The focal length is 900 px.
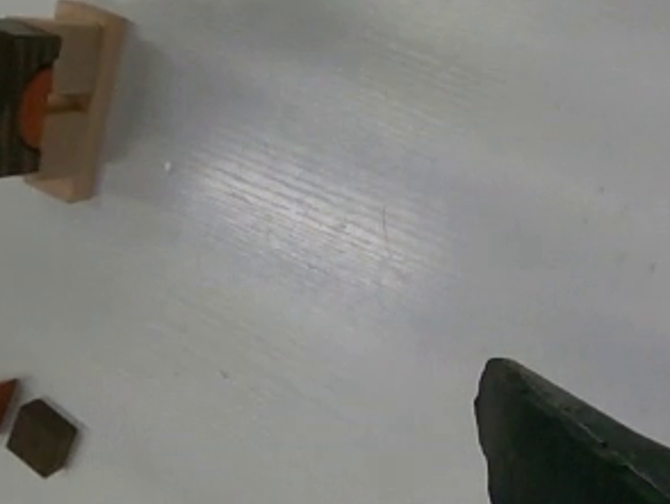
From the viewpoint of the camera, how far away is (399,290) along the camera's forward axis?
37.3 centimetres

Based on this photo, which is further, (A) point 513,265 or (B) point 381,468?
(B) point 381,468

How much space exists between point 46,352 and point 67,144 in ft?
0.40

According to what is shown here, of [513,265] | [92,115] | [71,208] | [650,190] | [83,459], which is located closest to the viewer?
[650,190]

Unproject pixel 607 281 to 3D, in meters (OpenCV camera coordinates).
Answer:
(0.100, 0.011, 0.340)

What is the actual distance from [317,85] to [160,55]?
0.254 ft

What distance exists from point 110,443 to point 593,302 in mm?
250

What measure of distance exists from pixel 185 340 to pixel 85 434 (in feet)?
0.29

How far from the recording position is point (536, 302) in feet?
1.15

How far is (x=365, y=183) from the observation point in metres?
0.37

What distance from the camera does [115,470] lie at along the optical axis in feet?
1.49

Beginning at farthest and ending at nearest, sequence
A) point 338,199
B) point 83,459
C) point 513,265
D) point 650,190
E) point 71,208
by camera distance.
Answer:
point 83,459, point 71,208, point 338,199, point 513,265, point 650,190

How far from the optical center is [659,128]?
12.73 inches

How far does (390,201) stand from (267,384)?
0.10m

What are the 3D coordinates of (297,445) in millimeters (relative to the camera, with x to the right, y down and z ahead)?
(-17, 88, 406)

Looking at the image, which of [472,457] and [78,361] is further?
[78,361]

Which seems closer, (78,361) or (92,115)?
(92,115)

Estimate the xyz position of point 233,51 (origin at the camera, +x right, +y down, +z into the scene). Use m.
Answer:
(-0.044, -0.085, 0.381)

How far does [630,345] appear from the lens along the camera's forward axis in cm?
34.1

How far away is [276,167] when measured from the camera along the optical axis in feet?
1.26

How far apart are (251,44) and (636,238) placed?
171mm

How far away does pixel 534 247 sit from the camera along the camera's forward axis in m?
0.35

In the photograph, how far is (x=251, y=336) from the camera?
405 mm
